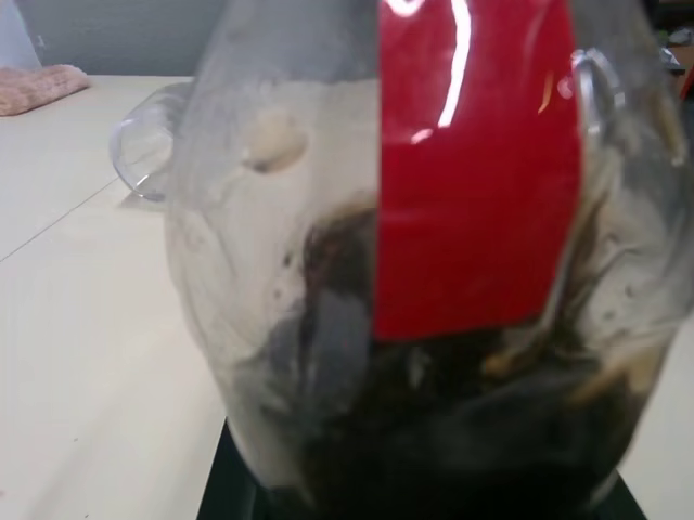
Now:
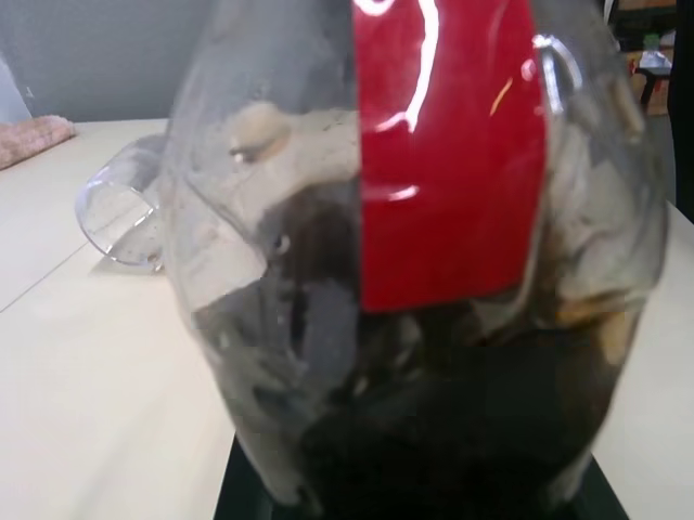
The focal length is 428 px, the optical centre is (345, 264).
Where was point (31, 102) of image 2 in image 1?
[42, 51]
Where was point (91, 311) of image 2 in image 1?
[119, 240]
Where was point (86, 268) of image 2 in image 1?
[113, 201]
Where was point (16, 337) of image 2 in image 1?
[51, 259]
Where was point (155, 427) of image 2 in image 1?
[183, 334]
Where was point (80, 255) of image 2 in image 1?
[109, 189]
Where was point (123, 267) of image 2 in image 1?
[147, 203]
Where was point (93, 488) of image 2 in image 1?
[132, 376]
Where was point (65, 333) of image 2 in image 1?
[96, 257]
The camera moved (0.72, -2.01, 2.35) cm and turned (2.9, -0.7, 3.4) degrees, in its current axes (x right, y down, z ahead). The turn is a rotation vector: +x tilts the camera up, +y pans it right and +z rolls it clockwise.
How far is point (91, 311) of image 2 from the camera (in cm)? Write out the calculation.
Same point in image 1: (119, 240)
Lens distortion: small
Without the rotation = (119, 240) rotated by (-2.9, 0.7, -3.4) degrees = (125, 275)
Disparity in y = 275 - 311 = -36 px
Pixels from centre = 275 - 264 = 11 px
Depth = (focal length * move down - pixels from centre * move ahead) / disparity = (428 * (-2.01) - 11 * 2.35) / (-36) = (-860.28 - 25.85) / (-36) = -886.13 / (-36) = 24.6 cm
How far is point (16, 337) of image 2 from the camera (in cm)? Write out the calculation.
Same point in image 1: (51, 259)
Lens distortion: small
Without the rotation = (51, 259) rotated by (-2.9, 0.7, -3.4) degrees = (59, 298)
Disparity in x = 59 - 16 = 43 px
Pixels from centre = 59 - 345 = -286 px
Depth = (focal length * move right - pixels from centre * move ahead) / disparity = (428 * 0.72 - (-286) * 2.35) / 43 = (308.16 - (-672.1)) / 43 = 980.26 / 43 = 22.8 cm
